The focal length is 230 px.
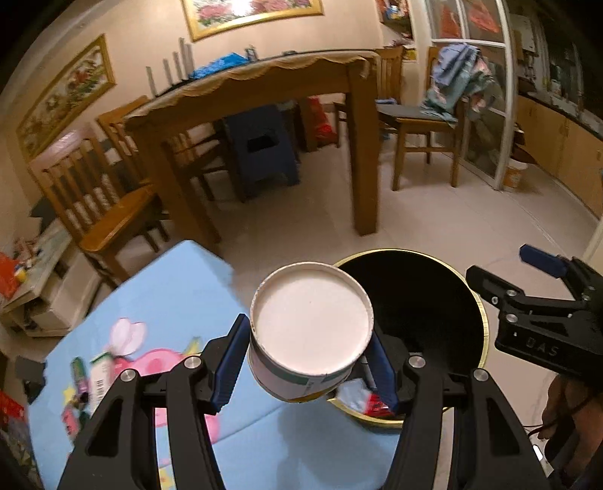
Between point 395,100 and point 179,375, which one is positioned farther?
point 395,100

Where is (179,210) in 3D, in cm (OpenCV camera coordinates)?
(-46.1, -18.5, 75.9)

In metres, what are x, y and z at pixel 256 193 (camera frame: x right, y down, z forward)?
(-0.314, -0.450, 1.488)

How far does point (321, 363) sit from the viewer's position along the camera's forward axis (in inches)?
3.25

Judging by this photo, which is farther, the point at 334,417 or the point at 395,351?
the point at 334,417

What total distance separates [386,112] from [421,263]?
3.628ft

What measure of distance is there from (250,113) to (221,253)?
0.810 m

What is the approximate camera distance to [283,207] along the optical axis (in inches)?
51.08

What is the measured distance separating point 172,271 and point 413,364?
36.7 centimetres

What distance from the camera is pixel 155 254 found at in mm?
1194

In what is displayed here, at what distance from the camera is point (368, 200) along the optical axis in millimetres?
884

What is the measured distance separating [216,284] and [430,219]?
107.4cm

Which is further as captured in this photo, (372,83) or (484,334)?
(372,83)

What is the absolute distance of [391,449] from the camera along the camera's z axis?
0.482 ft

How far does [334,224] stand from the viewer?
3.641ft

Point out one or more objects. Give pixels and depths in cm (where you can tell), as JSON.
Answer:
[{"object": "blue cartoon cloth", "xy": [159, 300], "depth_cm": 29.4}, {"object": "wooden dining table", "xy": [263, 86], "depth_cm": 53.5}, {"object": "small carton", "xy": [97, 381]}, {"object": "blue stool", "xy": [260, 150], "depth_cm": 124.9}, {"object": "green band", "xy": [300, 379]}, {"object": "black gold-rimmed trash bin", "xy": [476, 302], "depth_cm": 24.1}]

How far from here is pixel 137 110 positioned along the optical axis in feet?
1.546

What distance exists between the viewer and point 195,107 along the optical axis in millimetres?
532
